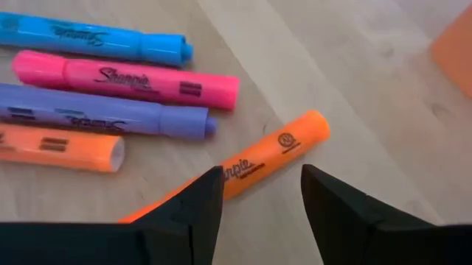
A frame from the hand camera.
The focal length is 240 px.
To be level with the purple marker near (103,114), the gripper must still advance 1.7 cm.
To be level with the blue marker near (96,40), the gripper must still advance 4.3 cm.
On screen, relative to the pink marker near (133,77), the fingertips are lower.
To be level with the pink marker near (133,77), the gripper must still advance 3.2 cm.
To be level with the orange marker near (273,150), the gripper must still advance 1.3 cm.
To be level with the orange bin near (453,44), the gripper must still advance 7.4 cm.
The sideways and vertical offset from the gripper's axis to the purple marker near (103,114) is 7.7 cm to the left and 2.3 cm up.
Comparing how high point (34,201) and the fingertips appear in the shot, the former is lower.
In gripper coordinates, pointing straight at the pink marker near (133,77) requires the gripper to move up.
